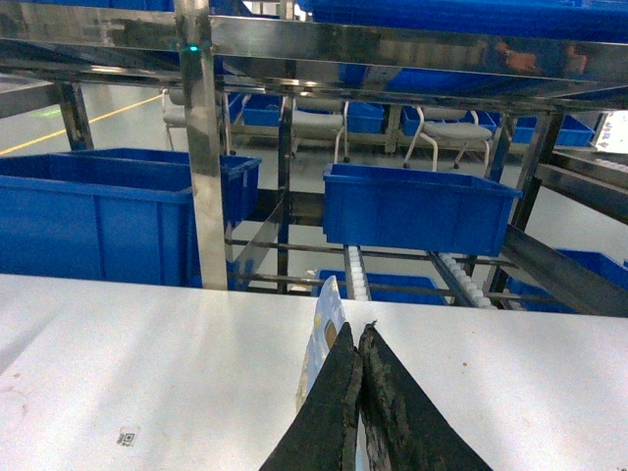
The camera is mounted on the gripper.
Input: How far is pixel (497,282) from where the picture was taken?
Output: Depth: 132.5 cm.
Input: Distance from camera to pixel (597,166): does it exceed 40 cm? (yes/no)
Output: yes
Input: distance pixel (208,398) and pixel (26,288)
Output: Roughly 34.2 cm.
Input: Give me the difference in range between pixel (26,288) and pixel (602,426), the first being farther.
Output: Pixel (26,288) is farther by 13.8 cm.
Input: camera to pixel (208,398) distance pls
Output: 41.0 cm, roughly.
Input: Need depth of pixel (437,255) from the camera.
Output: Around 101.3 cm.
Input: Say the depth of pixel (454,376).
Output: About 45.6 cm.
